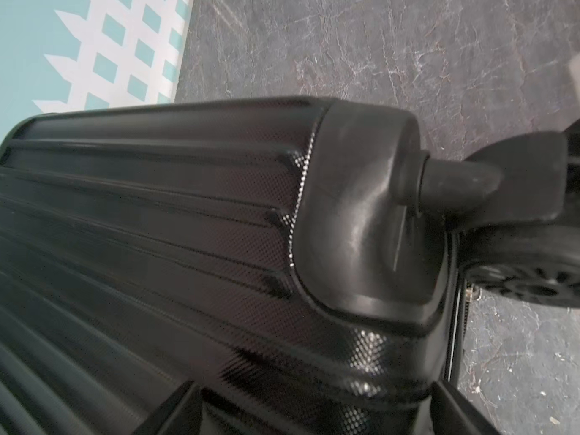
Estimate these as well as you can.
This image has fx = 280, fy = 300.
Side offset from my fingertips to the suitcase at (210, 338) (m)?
0.039 metres left.
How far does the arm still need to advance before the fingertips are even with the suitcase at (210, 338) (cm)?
~1.8 centimetres.
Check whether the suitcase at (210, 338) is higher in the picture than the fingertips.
Yes.
